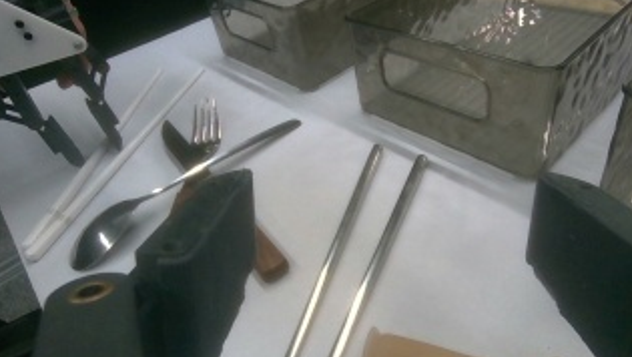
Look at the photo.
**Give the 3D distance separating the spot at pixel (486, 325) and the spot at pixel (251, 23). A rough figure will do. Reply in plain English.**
Just about 31 cm.

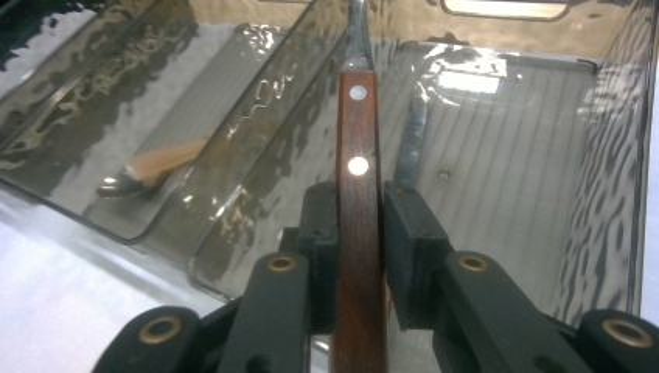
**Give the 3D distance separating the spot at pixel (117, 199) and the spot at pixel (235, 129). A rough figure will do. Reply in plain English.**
Just about 16 cm.

